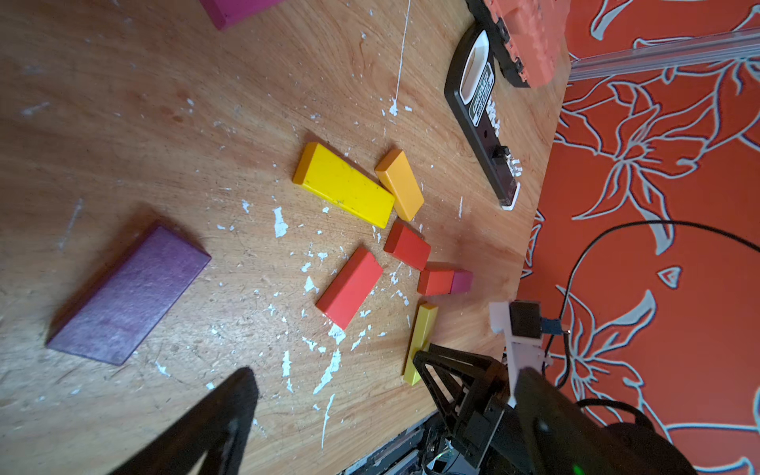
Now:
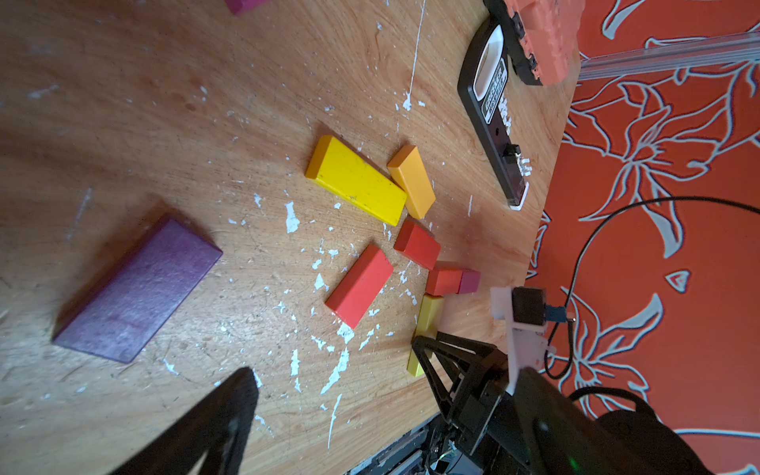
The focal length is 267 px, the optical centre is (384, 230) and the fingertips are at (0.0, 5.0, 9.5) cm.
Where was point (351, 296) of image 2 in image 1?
[341, 298]
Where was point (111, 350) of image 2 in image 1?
[103, 352]
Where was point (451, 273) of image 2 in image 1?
[442, 274]
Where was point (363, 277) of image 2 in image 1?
[353, 279]
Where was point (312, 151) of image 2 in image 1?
[299, 158]
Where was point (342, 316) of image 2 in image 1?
[333, 318]
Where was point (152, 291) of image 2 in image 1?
[142, 296]
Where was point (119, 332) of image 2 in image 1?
[111, 336]
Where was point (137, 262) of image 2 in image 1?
[127, 268]
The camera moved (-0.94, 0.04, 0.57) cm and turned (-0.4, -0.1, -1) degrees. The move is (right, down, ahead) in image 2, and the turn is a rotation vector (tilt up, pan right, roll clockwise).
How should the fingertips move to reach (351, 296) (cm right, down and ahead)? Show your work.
In image 1: (341, 298)
Lens distortion: small
Corrected for the turn = (341, 298) rotated by (0.4, 0.1, 1) degrees = (340, 295)
Parallax in x = 340 - 351 = -11 px
Pixels from centre = 340 - 384 = -44 px
Depth = (focal length * move right - pixels from centre * move ahead) / parallax = (267 * (-0.94) - (-44) * 0.57) / (-11) = (-250.98 - (-25.08)) / (-11) = -225.9 / (-11) = 20.5 cm
Right of the camera ~ -2.5 cm
Down from the camera ~ 4.8 cm
From the fingertips = (right, down, depth) - fingertips = (-2.5, 4.8, 20.5) - (0.0, 5.0, 9.5) = (-2.5, -0.2, 11.0) cm
Between the fingers? no
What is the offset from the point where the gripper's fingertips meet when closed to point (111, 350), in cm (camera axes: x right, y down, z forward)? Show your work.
In image 1: (103, 352)
Lens distortion: small
Corrected for the turn = (103, 352) rotated by (0.4, 0.1, 1) degrees = (103, 345)
Parallax in x = 103 - 111 = -8 px, too small to triangulate
Estimated depth ~ 11.4 cm
Right of the camera ~ -11.7 cm
Down from the camera ~ 4.8 cm
From the fingertips = (right, down, depth) - fingertips = (-11.7, 4.8, 11.4) - (0.0, 5.0, 9.5) = (-11.7, -0.2, 1.9) cm
Between the fingers? no
